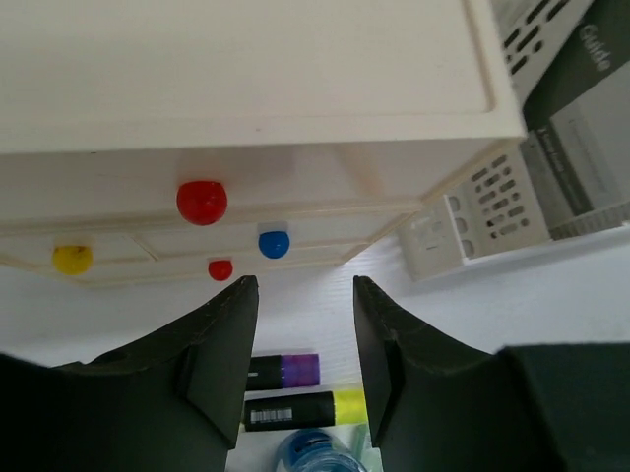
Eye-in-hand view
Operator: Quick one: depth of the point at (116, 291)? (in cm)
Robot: about 31.7 cm
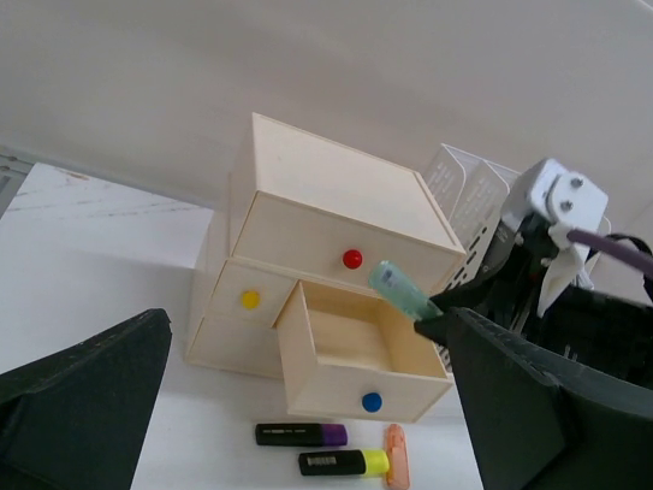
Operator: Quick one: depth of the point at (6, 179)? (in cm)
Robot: about 64.9 cm
